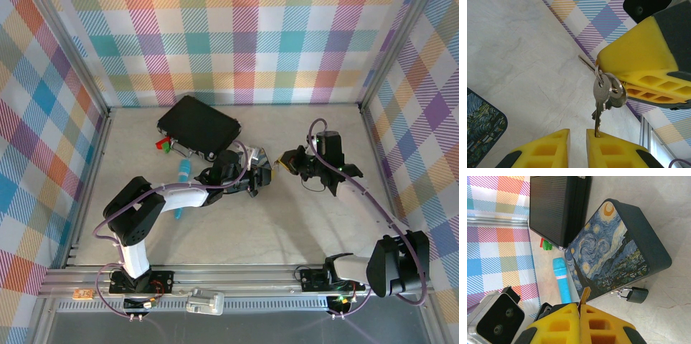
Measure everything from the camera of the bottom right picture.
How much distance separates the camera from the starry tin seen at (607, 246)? 21.7 cm
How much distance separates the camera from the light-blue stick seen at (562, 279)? 45.2 cm
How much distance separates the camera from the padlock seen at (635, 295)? 23.9 cm
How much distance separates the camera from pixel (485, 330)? 11.4 cm
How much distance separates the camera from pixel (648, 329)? 25.1 cm
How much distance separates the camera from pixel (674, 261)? 20.8 cm
